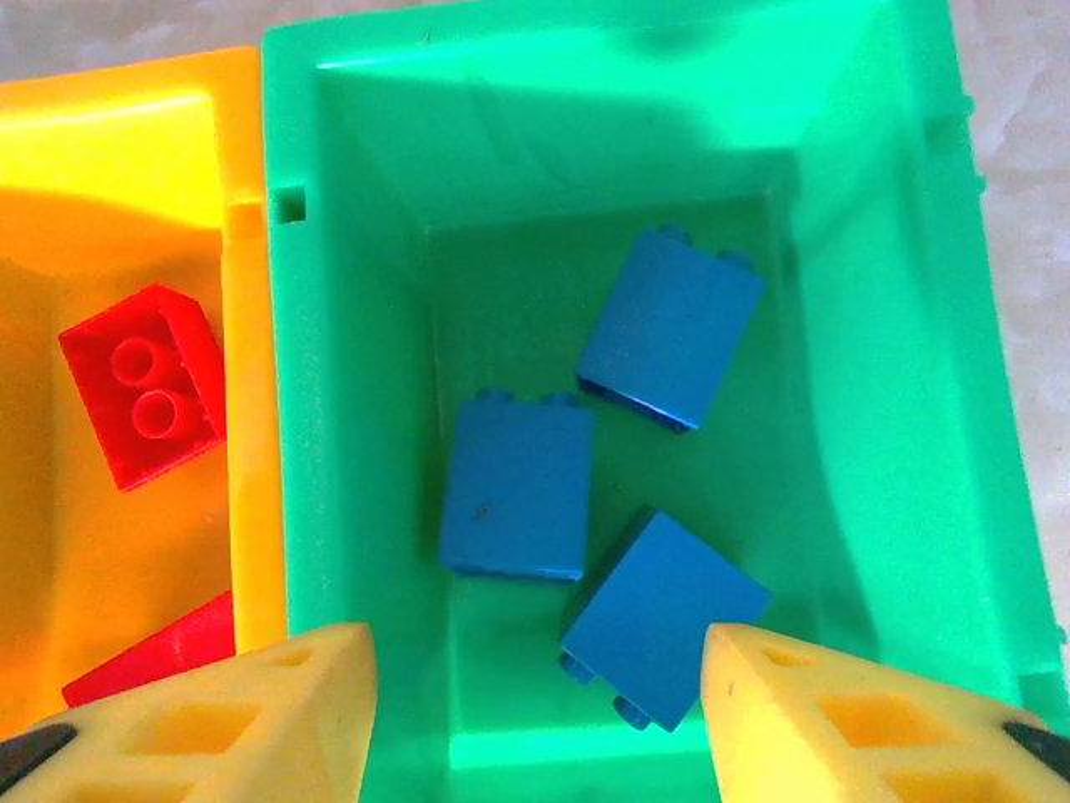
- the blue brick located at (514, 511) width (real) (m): 0.032
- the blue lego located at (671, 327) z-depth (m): 0.151
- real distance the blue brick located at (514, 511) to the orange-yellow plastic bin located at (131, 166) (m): 0.113
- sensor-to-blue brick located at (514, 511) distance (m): 0.150
